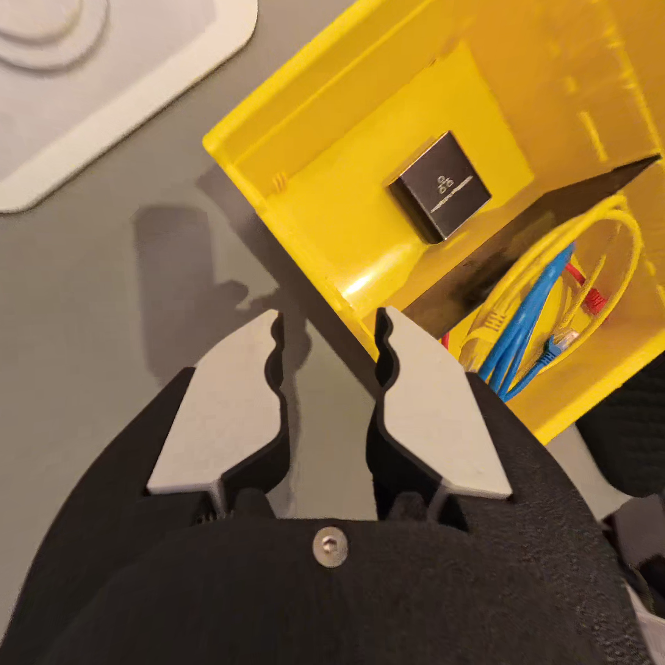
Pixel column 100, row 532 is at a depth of 5 cm.
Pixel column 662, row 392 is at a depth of 29 cm.
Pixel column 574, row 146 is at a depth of 21 cm.
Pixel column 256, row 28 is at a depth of 20 cm.
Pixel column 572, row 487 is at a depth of 6 cm.
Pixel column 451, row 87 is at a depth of 22 cm.
